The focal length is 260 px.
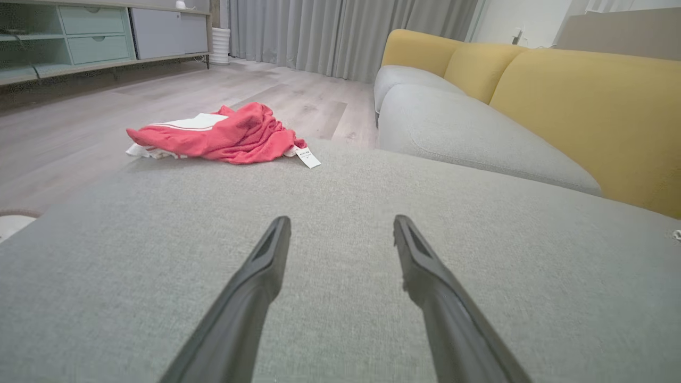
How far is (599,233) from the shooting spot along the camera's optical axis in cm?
33.4

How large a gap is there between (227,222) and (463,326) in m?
0.237

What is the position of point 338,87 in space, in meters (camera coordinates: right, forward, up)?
(-0.026, 2.899, 1.293)

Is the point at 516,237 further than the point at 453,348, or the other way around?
the point at 516,237

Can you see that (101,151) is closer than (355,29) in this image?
Yes

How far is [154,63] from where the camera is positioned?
2422 millimetres

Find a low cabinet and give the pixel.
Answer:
(80,32)

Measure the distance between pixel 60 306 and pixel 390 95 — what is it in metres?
1.503

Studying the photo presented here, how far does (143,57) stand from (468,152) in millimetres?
2268

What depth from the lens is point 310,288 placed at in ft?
0.688

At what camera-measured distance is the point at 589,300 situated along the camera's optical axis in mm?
236

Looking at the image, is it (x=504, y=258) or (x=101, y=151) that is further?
(x=101, y=151)

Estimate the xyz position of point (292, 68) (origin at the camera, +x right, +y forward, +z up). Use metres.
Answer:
(-0.666, 3.539, 1.841)

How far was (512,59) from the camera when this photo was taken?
1.439 meters

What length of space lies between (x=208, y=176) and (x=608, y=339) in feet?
1.414

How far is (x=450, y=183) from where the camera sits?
0.387 metres

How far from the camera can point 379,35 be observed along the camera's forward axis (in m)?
3.252

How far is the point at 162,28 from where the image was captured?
188.7 centimetres
